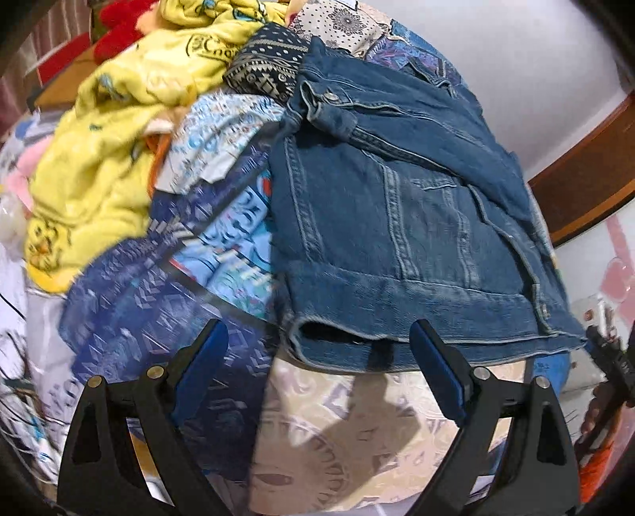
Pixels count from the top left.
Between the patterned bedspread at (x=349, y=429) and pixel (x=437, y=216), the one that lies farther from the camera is pixel (x=437, y=216).
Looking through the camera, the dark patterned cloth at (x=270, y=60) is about 23.8 cm away.
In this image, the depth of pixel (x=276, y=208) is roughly 18.5 cm.
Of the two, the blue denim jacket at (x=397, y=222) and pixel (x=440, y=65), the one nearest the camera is the blue denim jacket at (x=397, y=222).
